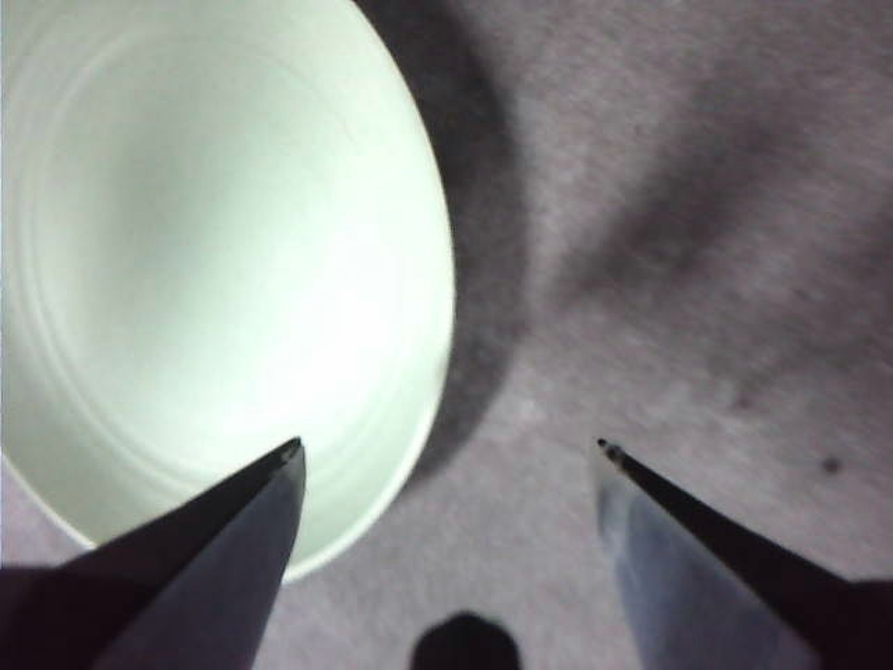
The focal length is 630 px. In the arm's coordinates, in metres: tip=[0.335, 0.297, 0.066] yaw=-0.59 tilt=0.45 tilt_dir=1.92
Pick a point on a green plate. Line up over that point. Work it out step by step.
Green plate: pixel (209, 265)
Where the gripper would land: (521, 404)
Offset right in the image ≈ -0.106 m
Offset up in the image ≈ 0.038 m
Image right, in the arm's axes = (cos(yaw), sin(yaw)) = (cos(-0.59), sin(-0.59)) = (0.831, -0.556)
Image up, in the arm's axes = (-sin(yaw), cos(yaw)) = (0.556, 0.831)
Move = offset right × image right + offset up × image up = -0.106 × (0.831, -0.556) + 0.038 × (0.556, 0.831) = (-0.067, 0.091) m
Target = tip + move = (0.335, 0.297) + (-0.067, 0.091) = (0.268, 0.388) m
Distance to move = √((-0.067)² + 0.091²) = 0.113 m
Lined up before moving (within 0.02 m)? 0.113 ≥ 0.02, so no
